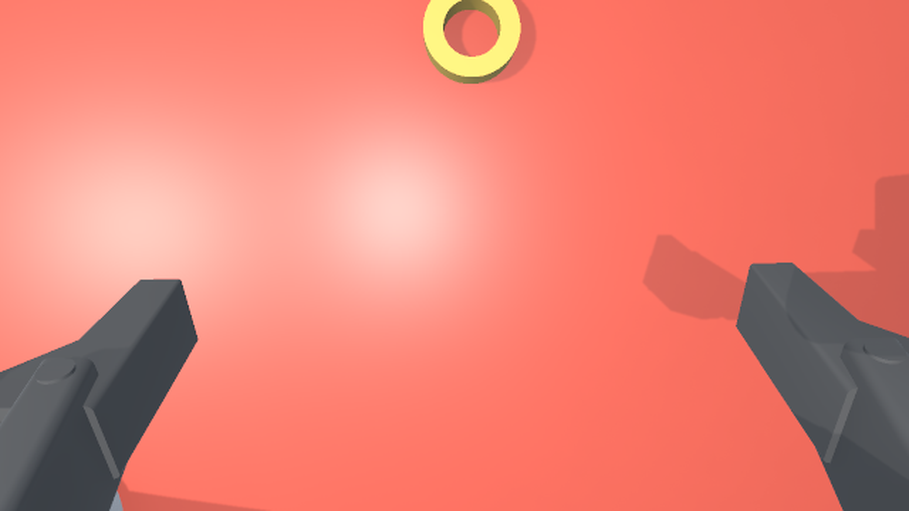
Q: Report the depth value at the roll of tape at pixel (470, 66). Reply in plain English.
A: About 35.8 centimetres from the camera.
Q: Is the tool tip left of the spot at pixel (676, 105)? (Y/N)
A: Y
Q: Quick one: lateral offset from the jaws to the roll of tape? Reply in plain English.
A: Around 0.8 centimetres to the right.
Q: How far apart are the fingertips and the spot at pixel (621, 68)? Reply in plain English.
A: Looks like 31.0 centimetres.
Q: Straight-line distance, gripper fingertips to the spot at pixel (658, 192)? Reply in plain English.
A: Around 30.2 centimetres, I'd say.
